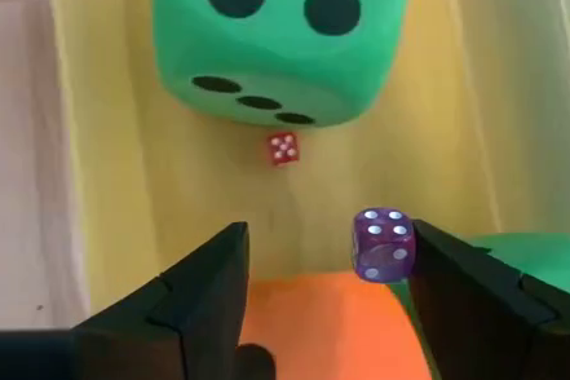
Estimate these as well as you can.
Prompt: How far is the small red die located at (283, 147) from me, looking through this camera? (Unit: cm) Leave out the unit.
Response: 19.6

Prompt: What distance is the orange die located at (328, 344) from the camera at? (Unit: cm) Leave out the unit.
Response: 11.3

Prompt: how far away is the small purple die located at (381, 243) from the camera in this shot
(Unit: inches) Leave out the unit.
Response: 3.7

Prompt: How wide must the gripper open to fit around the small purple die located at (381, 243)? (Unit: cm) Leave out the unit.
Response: 1.4

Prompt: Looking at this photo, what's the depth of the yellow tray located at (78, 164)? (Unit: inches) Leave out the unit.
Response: 7.4

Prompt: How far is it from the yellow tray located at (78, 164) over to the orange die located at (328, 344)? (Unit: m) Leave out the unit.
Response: 0.140

